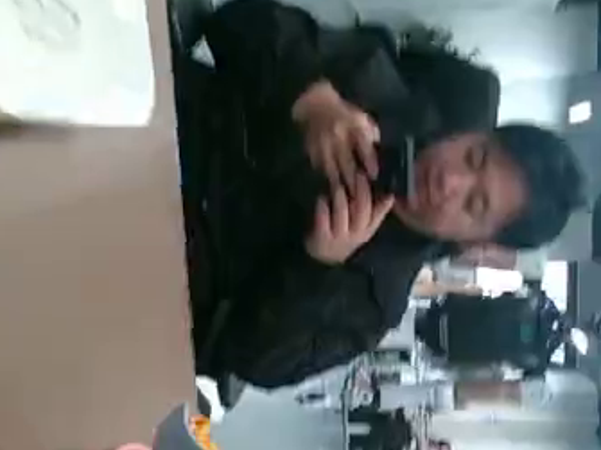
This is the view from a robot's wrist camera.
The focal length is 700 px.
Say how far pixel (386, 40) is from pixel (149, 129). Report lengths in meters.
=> 0.688m
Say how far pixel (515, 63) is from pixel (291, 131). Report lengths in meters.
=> 6.521m
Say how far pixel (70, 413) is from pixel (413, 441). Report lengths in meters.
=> 6.938m
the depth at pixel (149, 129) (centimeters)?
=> 66.2cm
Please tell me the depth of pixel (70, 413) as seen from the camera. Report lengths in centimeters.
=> 49.1cm
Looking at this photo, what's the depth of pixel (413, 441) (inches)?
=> 274.1in
